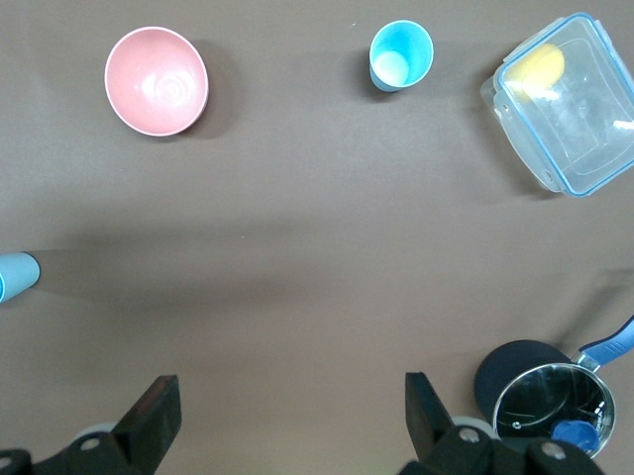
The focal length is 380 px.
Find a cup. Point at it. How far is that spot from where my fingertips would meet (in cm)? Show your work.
Where the fingertips would meet: at (294, 378), depth ≈ 16.4 cm
Cup: at (401, 48), depth ≈ 51.5 cm
Forward = object depth - fingertip depth = 51.5 - 16.4 = 35.1 cm
Right of the fingertips ≈ 12.2 cm
Down from the fingertips ≈ -31.7 cm
Distance = sqrt(forward^2 + right^2 + down^2) = sqrt(35.1^2 + 12.2^2 + (-31.7)^2) = 48.8 cm
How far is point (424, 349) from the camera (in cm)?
61.1
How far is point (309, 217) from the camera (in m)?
0.576
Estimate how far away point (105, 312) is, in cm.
60.7
